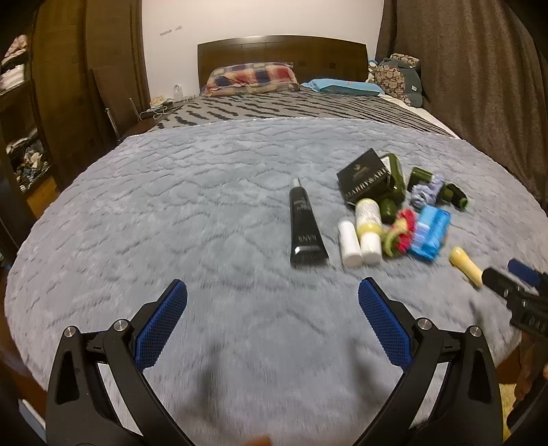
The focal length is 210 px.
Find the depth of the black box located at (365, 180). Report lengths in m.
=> 0.256
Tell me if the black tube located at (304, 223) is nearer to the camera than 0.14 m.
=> No
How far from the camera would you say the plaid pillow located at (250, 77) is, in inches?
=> 46.3
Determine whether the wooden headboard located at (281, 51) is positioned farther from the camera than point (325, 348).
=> Yes
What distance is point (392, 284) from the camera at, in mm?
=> 176
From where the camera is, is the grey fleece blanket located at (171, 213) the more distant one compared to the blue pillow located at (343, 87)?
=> No
